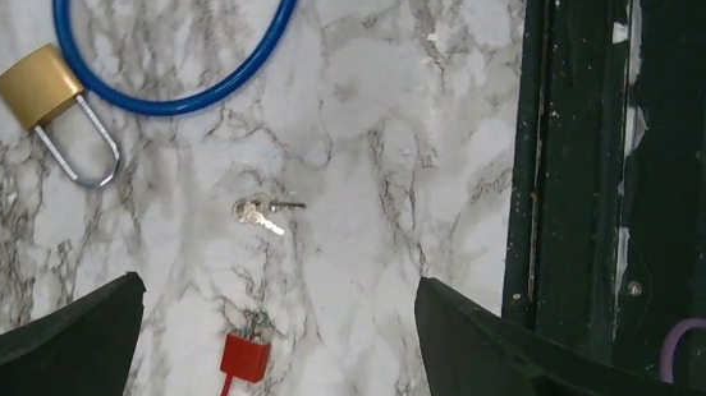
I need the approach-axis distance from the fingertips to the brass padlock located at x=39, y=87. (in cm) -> 24.8cm
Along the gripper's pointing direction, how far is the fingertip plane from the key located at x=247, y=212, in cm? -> 18.4cm
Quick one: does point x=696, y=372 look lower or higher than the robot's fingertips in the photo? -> lower
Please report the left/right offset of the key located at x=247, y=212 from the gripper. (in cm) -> left 3.5cm
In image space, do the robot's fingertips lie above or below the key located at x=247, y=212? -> below
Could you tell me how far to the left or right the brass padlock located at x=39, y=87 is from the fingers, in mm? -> left 195mm
